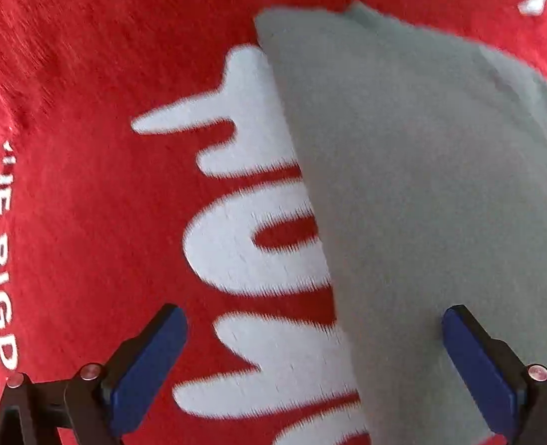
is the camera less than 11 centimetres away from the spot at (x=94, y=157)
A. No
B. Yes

A.

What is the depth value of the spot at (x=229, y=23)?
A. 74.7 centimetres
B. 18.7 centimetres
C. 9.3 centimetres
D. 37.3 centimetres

B.

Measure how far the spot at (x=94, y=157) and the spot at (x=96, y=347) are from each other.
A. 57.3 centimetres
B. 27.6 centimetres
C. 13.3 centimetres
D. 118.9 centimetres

C.

